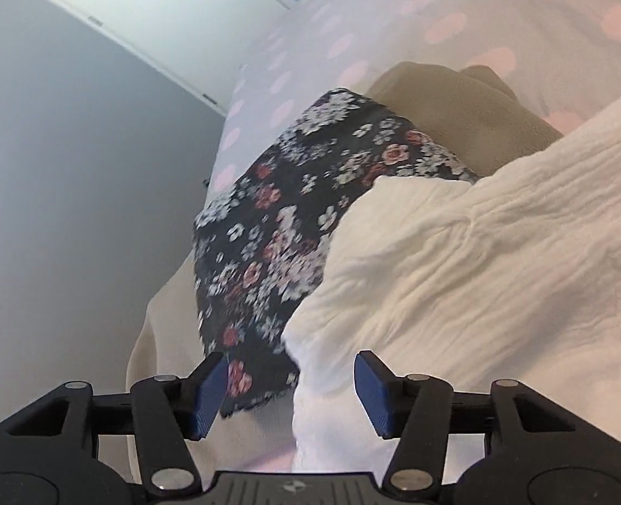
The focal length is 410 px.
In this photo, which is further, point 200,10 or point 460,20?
point 200,10

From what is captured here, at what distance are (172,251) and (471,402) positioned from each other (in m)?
1.73

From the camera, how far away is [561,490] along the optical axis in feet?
0.16

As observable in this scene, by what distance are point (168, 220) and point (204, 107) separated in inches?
38.14

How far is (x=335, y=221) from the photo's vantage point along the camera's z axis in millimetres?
280

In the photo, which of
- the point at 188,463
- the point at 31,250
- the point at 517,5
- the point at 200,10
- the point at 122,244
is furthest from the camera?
the point at 200,10

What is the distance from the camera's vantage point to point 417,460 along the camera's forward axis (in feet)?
0.21

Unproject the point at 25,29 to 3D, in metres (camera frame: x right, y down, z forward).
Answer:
(-1.449, -1.172, 1.483)

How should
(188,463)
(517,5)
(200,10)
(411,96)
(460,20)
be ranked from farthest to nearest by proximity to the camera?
(200,10) > (460,20) > (517,5) > (411,96) > (188,463)

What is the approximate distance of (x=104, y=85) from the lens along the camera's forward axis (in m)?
1.79

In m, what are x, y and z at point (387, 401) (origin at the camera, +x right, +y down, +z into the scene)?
(0.021, 0.039, 0.102)

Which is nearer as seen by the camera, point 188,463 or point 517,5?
point 188,463

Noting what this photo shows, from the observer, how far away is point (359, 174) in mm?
286

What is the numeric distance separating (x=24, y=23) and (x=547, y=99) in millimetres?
2335

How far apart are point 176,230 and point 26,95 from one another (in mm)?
960

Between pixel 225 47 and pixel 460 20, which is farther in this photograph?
pixel 225 47

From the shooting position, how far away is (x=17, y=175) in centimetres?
123.2

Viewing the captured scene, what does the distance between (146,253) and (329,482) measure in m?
1.67

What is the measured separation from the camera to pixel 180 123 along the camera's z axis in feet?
6.97

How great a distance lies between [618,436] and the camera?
0.16m

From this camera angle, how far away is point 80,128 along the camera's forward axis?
1.56 m

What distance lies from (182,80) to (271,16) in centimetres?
69.1

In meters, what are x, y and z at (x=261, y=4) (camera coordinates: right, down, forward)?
(-0.260, -1.381, 1.956)
